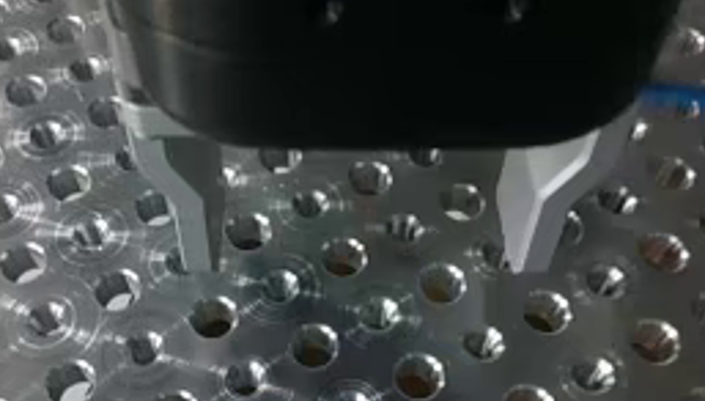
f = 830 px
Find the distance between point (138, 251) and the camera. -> 165 mm
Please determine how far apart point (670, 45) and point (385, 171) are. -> 78 mm
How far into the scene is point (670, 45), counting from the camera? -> 202 mm
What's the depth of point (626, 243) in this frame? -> 172 mm
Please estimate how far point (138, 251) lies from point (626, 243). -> 98 mm
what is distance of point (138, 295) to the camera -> 161 mm
